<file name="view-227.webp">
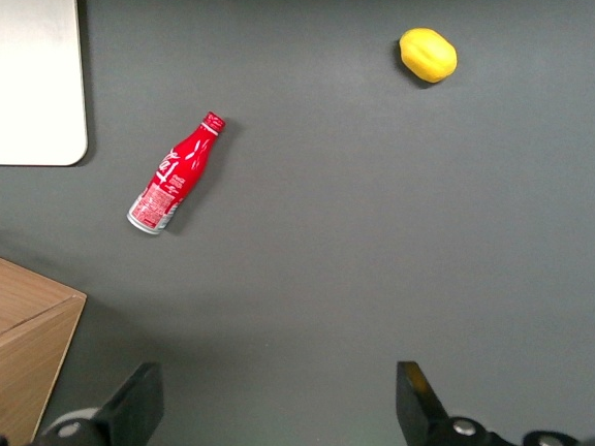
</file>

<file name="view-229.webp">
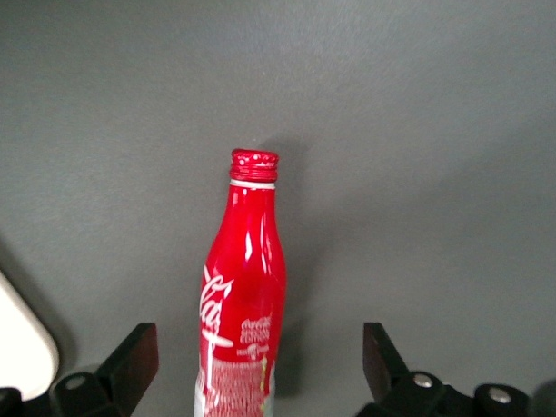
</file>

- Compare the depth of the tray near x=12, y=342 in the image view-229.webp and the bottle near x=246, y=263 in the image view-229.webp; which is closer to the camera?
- the bottle
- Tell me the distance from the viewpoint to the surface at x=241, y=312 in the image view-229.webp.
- about 182mm
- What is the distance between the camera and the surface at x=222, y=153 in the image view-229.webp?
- about 227mm
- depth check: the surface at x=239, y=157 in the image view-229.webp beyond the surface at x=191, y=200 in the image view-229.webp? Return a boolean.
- false
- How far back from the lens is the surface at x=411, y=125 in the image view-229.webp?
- about 226mm
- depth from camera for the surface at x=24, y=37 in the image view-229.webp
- about 216mm
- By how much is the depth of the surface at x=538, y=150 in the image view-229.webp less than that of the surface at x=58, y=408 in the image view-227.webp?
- 403mm
